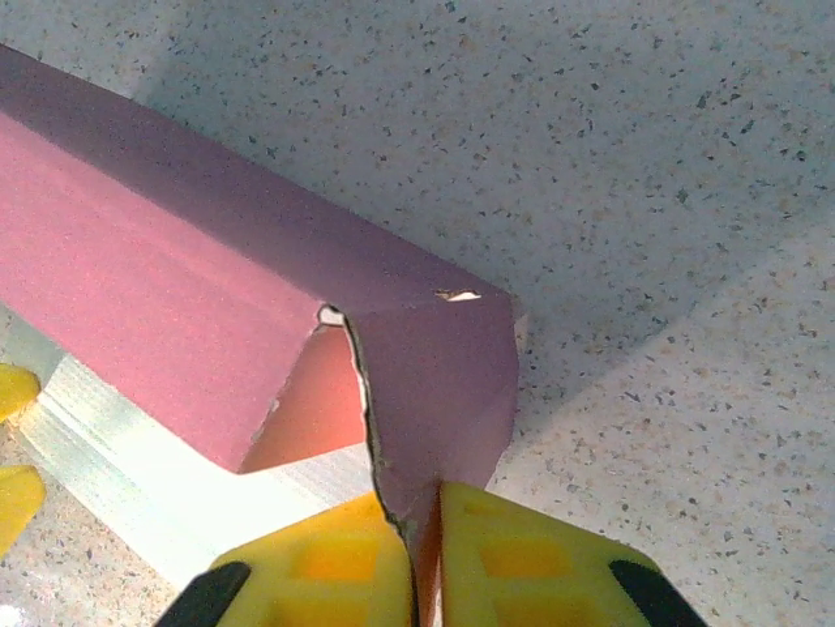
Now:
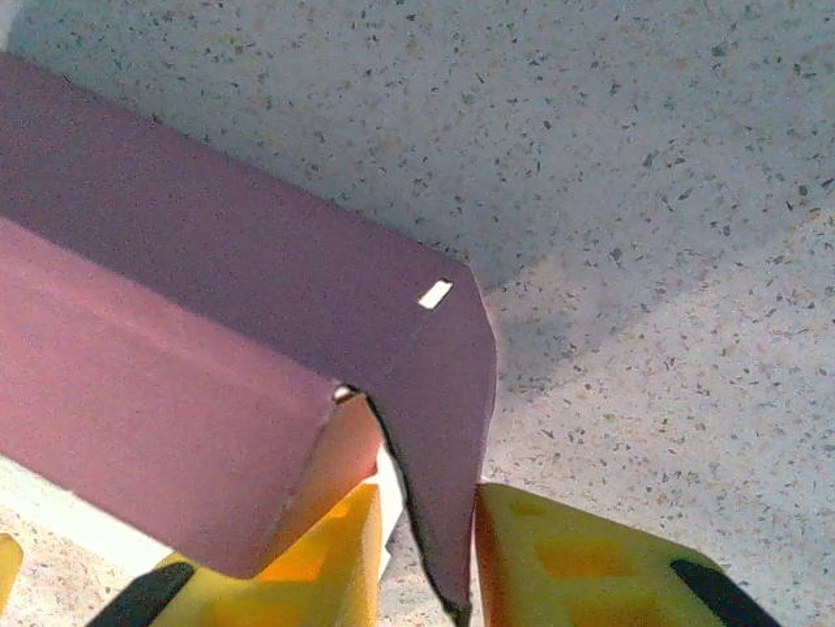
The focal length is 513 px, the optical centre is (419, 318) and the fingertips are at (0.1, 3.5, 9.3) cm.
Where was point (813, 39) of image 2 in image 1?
out of view
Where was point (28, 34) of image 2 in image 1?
[162, 92]
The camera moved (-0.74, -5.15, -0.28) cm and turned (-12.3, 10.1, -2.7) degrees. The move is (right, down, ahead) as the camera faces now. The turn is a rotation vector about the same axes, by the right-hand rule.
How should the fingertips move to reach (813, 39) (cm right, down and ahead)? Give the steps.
In image 1: out of view, so can't triangulate
Depth ≈ 15.2 cm
Right of the camera ≈ 11.8 cm
Down from the camera ≈ -8.4 cm
Offset = (right, down, depth) − fingertips = (11.8, -8.4, 15.2) − (0.1, 3.5, 9.3) = (11.7, -11.9, 5.9) cm
If I closed now, would that point be between the fingertips? no
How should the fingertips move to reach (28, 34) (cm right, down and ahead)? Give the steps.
In image 1: (162, 92)
Lens distortion: small
With the camera's turn undone = (162, 92) rotated by (12.3, -10.1, 2.7) degrees = (3, -116)
Parallax in y = -116 − 34 = -150 px
Pixels from centre = -116 − 318 = -434 px
Depth = (focal length × move down − pixels from centre × move ahead) / parallax = (513 × (-5.15) − (-434) × (-0.28)) / (-150) = (-2641.95 − 121.52) / (-150) = -2763.47 / (-150) = 18.4 cm
Right of the camera ≈ -14.2 cm
Down from the camera ≈ -10.3 cm
Offset = (right, down, depth) − fingertips = (-14.2, -10.3, 18.4) − (0.1, 3.5, 9.3) = (-14.3, -13.8, 9.1) cm
If I closed now, would that point be between the fingertips? no
